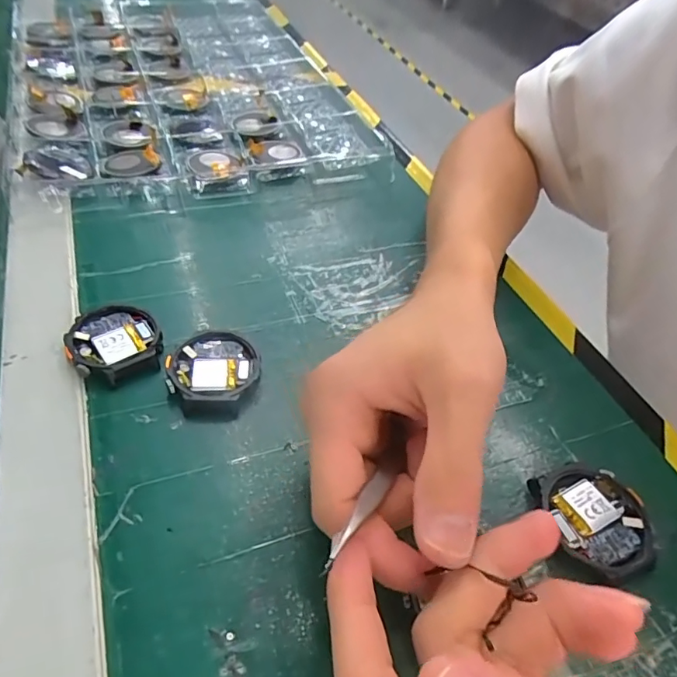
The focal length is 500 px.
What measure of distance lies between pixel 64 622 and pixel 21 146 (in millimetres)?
362

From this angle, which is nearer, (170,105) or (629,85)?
(629,85)

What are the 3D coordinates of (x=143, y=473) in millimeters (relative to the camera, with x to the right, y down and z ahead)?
(-92, 63, 229)

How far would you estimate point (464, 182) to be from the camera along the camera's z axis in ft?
1.042

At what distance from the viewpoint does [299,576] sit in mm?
206

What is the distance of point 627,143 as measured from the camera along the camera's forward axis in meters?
0.302

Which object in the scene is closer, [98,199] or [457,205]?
[457,205]

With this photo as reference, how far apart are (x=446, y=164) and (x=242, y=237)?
6.09 inches

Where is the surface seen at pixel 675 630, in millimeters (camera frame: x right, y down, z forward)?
(139, 121, 207)

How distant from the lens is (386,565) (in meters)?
0.165

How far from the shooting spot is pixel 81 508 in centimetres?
21.2

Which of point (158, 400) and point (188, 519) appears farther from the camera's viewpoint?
point (158, 400)

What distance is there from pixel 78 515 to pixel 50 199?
0.242 meters

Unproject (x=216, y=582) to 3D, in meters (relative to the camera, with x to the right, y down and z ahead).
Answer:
(-0.050, 0.100, 0.200)

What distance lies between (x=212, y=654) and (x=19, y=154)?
0.387 m

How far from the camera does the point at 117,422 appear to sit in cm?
24.6

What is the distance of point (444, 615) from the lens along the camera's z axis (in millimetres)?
146

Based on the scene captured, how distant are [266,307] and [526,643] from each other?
22.5 centimetres

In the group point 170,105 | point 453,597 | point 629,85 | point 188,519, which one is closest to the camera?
point 453,597

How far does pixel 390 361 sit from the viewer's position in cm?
19.0

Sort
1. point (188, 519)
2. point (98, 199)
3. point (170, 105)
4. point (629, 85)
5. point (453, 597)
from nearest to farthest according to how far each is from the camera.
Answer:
point (453, 597) → point (188, 519) → point (629, 85) → point (98, 199) → point (170, 105)

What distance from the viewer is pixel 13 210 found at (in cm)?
34.1

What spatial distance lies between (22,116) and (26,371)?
0.946 feet
